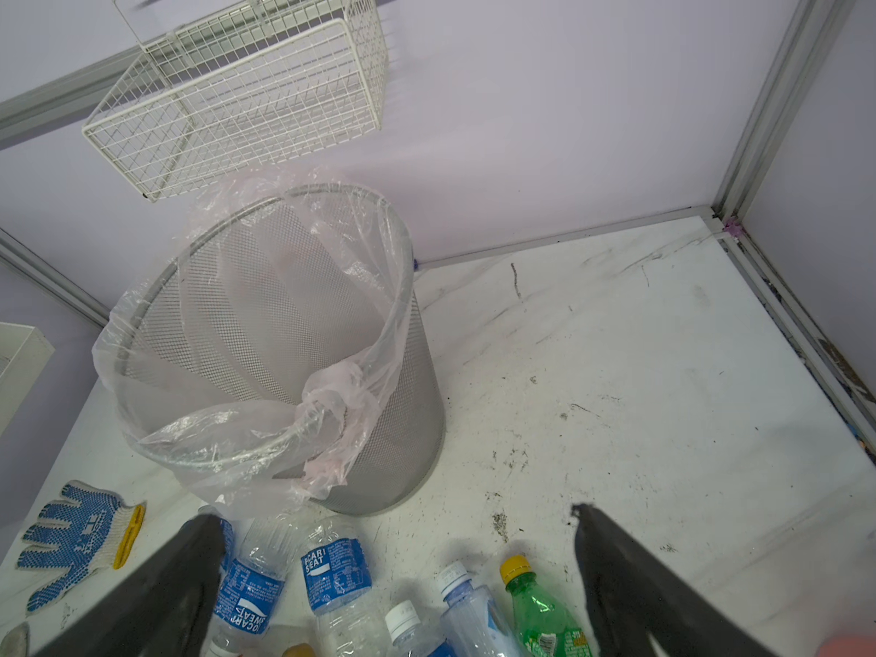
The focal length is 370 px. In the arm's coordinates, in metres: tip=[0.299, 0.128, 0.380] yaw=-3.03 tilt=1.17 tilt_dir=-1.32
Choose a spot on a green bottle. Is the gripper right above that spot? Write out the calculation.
Green bottle: at (551, 635)
Going straight down, the gripper lands at: (510, 608)
Error right in the image ≈ 0.033 m
Error up in the image ≈ -0.020 m
Image right, in the arm's axes = (cos(yaw), sin(yaw)) = (cos(-3.03), sin(-3.03)) = (-0.994, -0.111)
Image up, in the arm's axes = (-sin(yaw), cos(yaw)) = (0.111, -0.994)
Move = error right × image right + error up × image up = 0.033 × (-0.994, -0.111) + (-0.020) × (0.111, -0.994) = (-0.035, 0.016) m
Target = tip + move = (0.299, 0.128) + (-0.035, 0.016) = (0.264, 0.144) m
Distance to move = √((-0.035)² + 0.016²) = 0.038 m
Lined up (within 0.02 m)? 0.038 ≥ 0.02, so no
